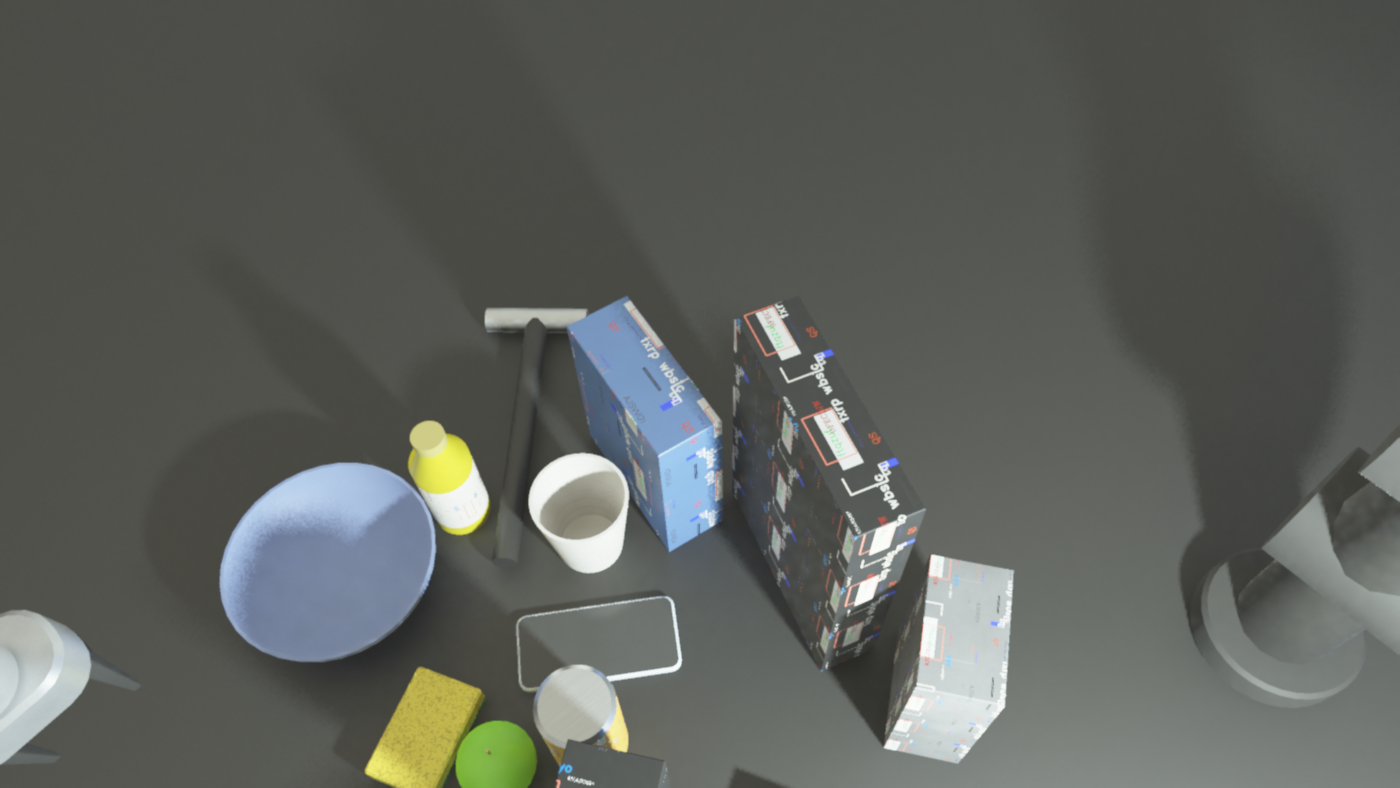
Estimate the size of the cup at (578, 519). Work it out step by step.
Real size ≈ 10.8 cm
Edge pixels: (578, 454), (578, 570)
Size in the image = 570 - 454 = 116 px
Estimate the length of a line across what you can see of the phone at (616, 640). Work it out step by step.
Real size ≈ 14.7 cm
Edge pixels: (518, 655), (677, 632)
Size in the image = √((677 - 518)² + (655 - 632)²) = 161 px
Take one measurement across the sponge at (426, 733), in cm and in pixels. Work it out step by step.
Real size ≈ 6.6 cm
Edge pixels: (392, 717), (458, 749)
Size in the image = √((458 - 392)² + (749 - 717)²) = 73 px
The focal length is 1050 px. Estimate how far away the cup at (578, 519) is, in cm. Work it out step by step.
Depth = focal length · real size / size in the image = 1050 · 10.8 / 116 = 97.8 cm
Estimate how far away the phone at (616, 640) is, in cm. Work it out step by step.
Depth = focal length · real size / size in the image = 1050 · 14.7 / 161 = 95.9 cm
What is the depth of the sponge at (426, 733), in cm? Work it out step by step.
Depth = focal length · real size / size in the image = 1050 · 6.6 / 73 = 94.9 cm
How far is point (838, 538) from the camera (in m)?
0.745
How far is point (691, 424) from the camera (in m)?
0.872
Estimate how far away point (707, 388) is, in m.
1.120
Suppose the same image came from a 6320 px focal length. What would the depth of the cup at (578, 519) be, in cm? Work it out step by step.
Depth = focal length · real size / size in the image = 6320 · 10.8 / 116 = 588.4 cm
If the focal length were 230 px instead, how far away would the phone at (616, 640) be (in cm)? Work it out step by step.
Depth = focal length · real size / size in the image = 230 · 14.7 / 161 = 21.0 cm
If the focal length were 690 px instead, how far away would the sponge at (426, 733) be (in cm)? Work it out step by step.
Depth = focal length · real size / size in the image = 690 · 6.6 / 73 = 62.4 cm
